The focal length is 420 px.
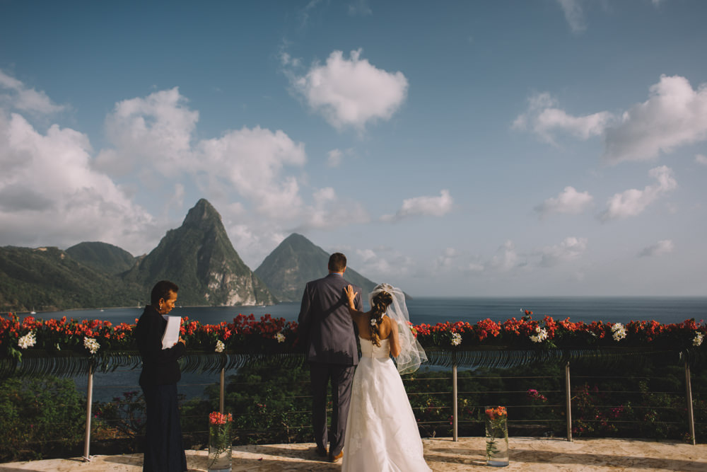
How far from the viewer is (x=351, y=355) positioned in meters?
4.67

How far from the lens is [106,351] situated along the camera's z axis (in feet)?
16.0

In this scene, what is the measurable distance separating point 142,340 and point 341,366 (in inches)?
80.8

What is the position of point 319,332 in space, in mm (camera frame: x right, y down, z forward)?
(-379, 1063, 4676)

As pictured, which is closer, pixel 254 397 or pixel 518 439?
pixel 518 439

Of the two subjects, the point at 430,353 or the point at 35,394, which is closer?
the point at 430,353

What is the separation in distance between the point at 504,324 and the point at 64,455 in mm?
5640

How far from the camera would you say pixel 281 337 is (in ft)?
16.6

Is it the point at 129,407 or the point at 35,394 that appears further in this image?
the point at 35,394

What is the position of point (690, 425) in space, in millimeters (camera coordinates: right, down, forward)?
(4318, 2429, 5422)

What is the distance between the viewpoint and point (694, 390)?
7156 millimetres

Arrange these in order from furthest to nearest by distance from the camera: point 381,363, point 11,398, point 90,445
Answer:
point 11,398 > point 90,445 > point 381,363

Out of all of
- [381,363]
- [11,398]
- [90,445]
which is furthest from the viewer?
[11,398]

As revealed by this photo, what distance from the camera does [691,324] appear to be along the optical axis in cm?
549

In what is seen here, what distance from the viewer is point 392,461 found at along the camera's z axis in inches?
155

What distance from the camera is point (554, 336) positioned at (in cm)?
552

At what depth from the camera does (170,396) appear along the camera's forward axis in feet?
12.4

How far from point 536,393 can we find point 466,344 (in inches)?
71.9

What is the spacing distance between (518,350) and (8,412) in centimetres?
698

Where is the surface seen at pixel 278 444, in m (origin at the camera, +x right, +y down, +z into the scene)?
(-0.96, 2.65, 5.38)

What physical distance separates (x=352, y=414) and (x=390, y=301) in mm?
1173

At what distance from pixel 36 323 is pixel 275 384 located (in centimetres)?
589

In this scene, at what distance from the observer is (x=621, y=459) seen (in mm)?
4816
